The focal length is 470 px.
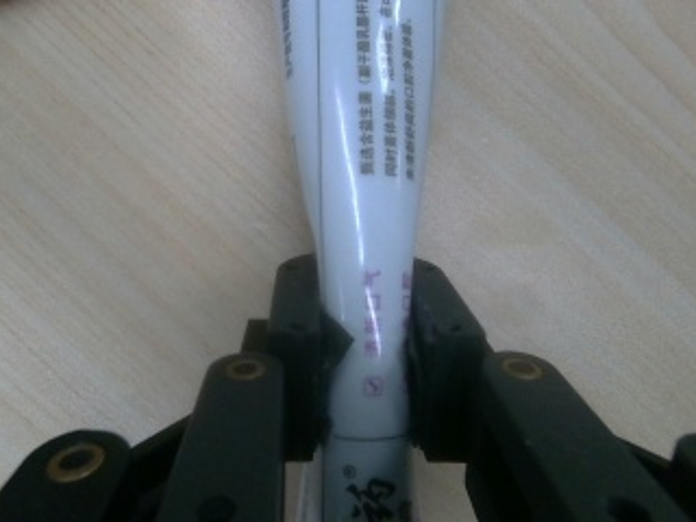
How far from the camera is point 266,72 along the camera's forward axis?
11.4cm

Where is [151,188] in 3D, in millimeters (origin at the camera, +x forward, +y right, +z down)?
(112, -48, -18)

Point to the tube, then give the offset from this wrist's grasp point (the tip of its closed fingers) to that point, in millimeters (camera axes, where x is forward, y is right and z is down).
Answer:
(368, 164), offset (-37, 3, -22)

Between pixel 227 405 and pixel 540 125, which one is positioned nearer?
pixel 227 405

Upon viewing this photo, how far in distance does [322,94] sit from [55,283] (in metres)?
0.08

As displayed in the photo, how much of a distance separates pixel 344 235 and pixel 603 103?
0.08 meters

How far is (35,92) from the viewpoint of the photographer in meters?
0.11

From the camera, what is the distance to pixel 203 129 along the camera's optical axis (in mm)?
113

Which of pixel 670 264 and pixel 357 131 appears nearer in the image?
pixel 357 131

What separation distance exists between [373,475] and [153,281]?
0.222 ft

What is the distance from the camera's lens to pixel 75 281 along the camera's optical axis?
110 millimetres

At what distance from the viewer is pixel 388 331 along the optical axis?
3.15 inches

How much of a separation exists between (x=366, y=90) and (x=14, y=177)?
0.301ft

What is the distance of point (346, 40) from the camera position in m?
0.07

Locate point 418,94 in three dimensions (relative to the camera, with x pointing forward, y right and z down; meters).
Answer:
(0.078, 0.011, -0.027)

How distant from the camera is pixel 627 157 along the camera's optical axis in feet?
0.40

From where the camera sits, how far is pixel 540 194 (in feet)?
0.39
